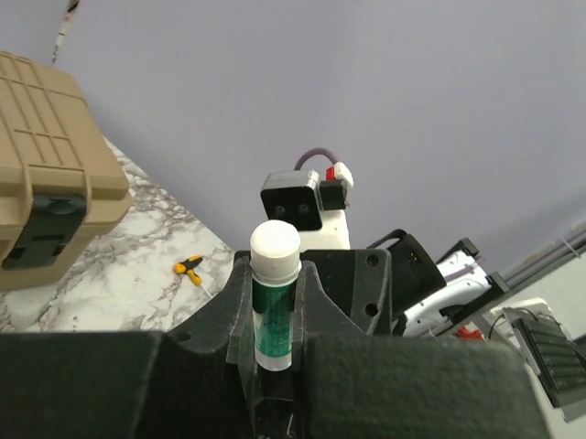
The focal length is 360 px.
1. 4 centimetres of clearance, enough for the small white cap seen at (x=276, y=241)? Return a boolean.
True
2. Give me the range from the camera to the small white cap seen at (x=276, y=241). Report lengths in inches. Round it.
5 inches.
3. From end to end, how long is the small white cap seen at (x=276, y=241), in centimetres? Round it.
2 centimetres.
